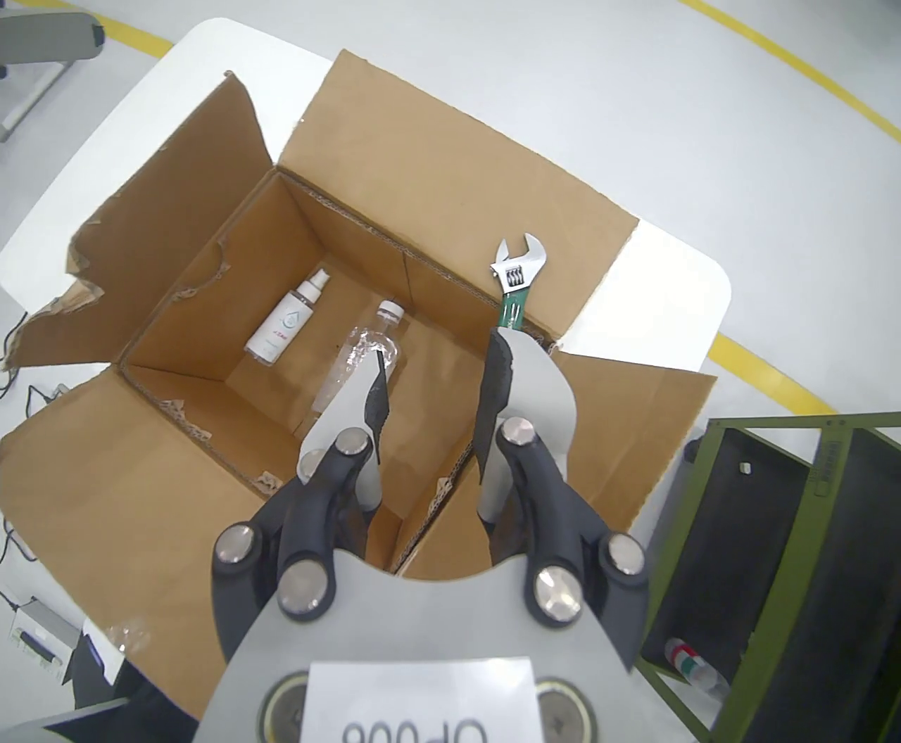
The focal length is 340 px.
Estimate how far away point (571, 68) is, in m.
1.239
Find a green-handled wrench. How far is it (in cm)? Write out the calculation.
Pixel: (519, 273)
Endpoints: (492, 272), (530, 286)
Size in the image = sqrt((530 - 492)**2 + (286 - 272)**2) = 40 px
Real size ~ 3.2 cm
Distance = focal length * real size / size in the image = 340 * 3.2 / 40 = 27.2 cm
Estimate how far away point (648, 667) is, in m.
0.703
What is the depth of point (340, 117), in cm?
29.2
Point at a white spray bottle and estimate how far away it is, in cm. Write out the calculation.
Pixel: (288, 321)
Endpoints: (256, 358), (325, 271)
Size in the image = sqrt((325 - 256)**2 + (358 - 271)**2) = 111 px
Real size ~ 13.5 cm
Distance = focal length * real size / size in the image = 340 * 13.5 / 111 = 41.4 cm
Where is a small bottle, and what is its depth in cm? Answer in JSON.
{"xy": [686, 659], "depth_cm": 73.2}
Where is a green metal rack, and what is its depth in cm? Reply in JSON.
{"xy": [776, 536], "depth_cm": 83.8}
